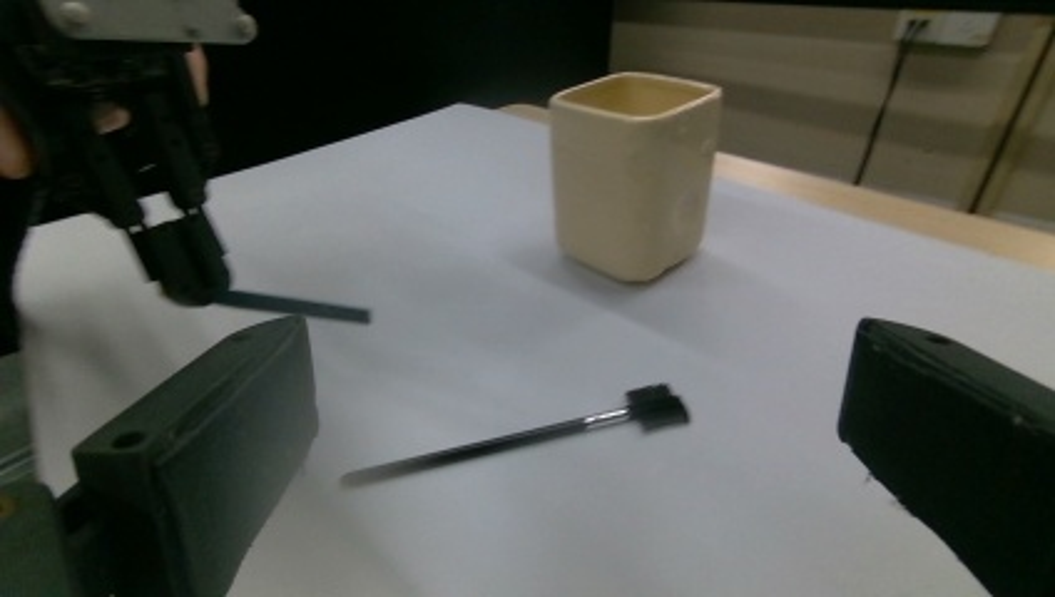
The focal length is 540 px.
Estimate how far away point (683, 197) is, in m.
0.322
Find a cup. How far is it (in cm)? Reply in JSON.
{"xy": [635, 175], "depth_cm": 30.0}
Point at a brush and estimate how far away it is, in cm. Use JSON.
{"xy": [523, 436], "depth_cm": 25.4}
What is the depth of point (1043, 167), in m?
1.150
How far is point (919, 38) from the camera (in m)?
1.163
